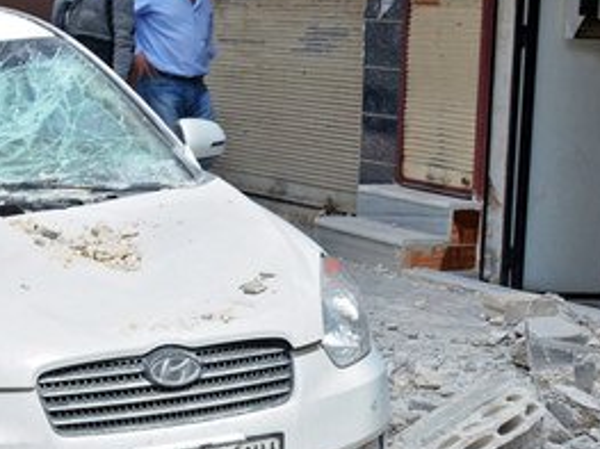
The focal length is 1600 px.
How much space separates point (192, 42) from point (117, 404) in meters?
5.33

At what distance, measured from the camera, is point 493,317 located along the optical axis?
7.52m

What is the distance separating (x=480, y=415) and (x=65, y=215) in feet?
4.93

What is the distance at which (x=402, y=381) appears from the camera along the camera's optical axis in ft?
20.1

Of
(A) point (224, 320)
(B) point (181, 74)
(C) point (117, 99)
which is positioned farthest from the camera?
(B) point (181, 74)

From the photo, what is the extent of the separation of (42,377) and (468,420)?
177 centimetres

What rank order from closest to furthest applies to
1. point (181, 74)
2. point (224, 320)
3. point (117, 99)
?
point (224, 320) < point (117, 99) < point (181, 74)

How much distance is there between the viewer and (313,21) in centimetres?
1047

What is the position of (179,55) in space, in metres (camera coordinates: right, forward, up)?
(-0.68, 9.05, 0.96)

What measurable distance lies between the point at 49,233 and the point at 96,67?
1.22 m

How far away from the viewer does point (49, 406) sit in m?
3.87

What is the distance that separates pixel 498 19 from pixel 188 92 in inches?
71.0

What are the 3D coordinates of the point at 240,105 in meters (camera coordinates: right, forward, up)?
(-0.42, 11.27, 0.84)

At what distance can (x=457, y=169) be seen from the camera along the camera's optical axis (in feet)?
29.7

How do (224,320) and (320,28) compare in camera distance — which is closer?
(224,320)

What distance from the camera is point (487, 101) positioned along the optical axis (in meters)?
8.83

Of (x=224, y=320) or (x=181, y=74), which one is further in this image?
(x=181, y=74)

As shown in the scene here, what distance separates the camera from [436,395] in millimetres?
5982

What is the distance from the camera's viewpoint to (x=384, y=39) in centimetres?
957

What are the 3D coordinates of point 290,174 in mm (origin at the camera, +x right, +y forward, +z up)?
(-63, 10838, 339)

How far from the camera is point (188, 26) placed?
9031mm

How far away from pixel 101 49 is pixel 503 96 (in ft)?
7.25

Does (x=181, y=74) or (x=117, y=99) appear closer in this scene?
(x=117, y=99)
